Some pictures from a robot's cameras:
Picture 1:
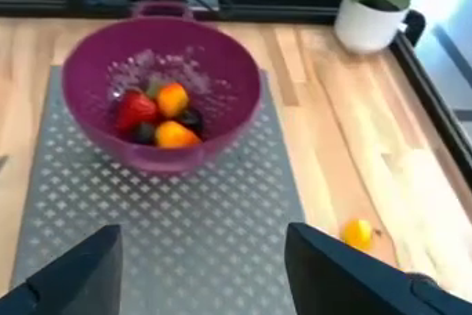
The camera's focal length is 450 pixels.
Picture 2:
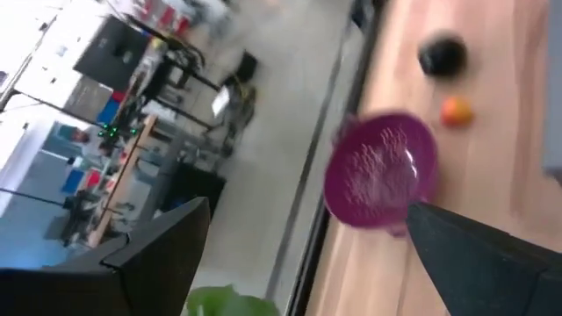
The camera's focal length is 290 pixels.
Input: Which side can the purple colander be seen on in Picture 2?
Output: Right.
